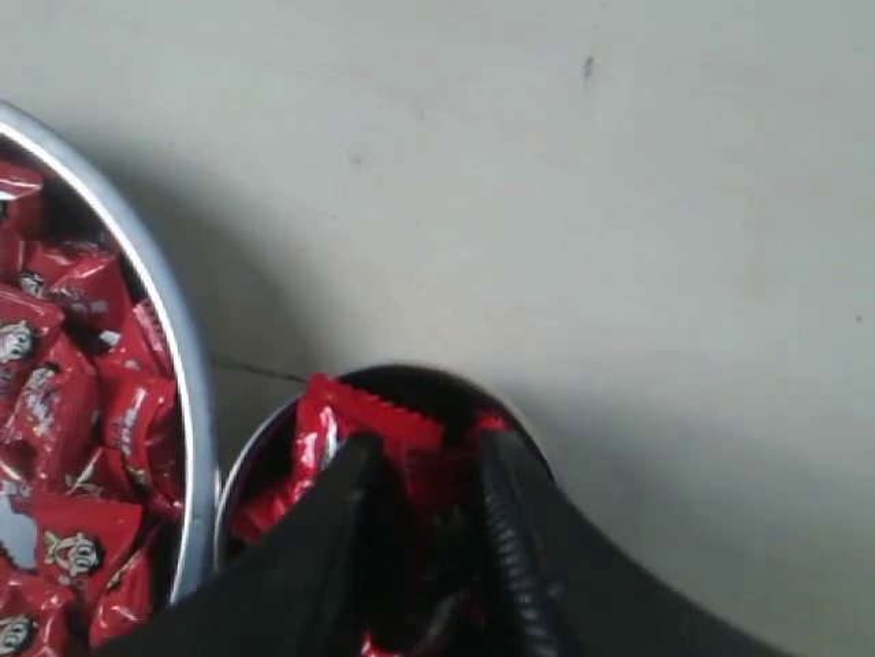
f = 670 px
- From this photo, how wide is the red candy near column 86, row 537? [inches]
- The red candy near column 86, row 537: about 1.0 in.
